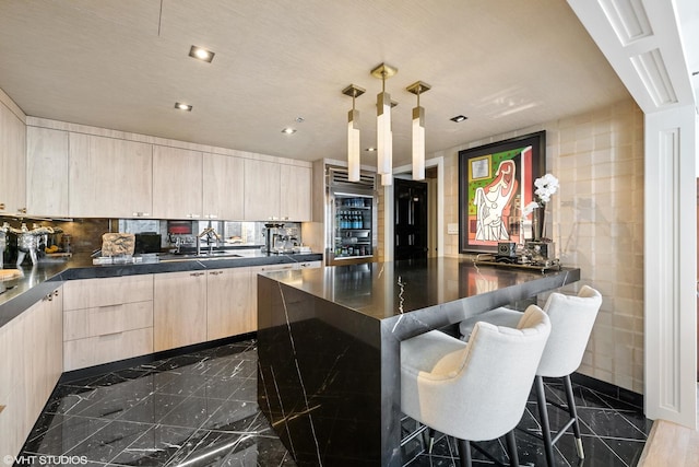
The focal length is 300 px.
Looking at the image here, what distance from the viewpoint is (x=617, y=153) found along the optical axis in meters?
2.37

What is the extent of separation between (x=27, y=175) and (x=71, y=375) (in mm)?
1761

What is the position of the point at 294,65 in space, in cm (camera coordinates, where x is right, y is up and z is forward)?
(-34, 103, 185)

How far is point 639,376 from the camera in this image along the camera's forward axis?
223 centimetres

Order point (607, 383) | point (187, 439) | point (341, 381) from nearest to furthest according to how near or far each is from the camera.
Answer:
point (341, 381) → point (187, 439) → point (607, 383)

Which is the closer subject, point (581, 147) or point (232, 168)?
point (581, 147)

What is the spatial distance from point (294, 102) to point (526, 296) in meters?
2.10

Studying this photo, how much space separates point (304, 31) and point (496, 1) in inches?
35.7

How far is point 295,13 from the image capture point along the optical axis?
1.42 metres

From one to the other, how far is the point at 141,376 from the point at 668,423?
3.96 m

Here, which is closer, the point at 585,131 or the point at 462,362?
the point at 462,362

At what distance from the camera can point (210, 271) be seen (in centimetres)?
324

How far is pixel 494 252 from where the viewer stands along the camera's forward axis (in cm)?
317

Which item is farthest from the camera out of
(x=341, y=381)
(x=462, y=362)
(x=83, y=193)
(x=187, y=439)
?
(x=83, y=193)

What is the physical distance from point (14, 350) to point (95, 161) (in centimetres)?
208

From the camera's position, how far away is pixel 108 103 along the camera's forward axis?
2.37 m

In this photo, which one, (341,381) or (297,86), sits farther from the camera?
(297,86)

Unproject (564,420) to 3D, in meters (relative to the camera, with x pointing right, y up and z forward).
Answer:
(1.44, -1.25, 2.02)

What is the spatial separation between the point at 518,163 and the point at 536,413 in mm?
2154

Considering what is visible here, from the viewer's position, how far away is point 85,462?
5.38ft

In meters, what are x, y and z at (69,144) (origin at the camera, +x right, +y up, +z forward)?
(-2.61, 0.82, 2.81)

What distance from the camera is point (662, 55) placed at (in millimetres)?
1439

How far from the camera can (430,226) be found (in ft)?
18.3
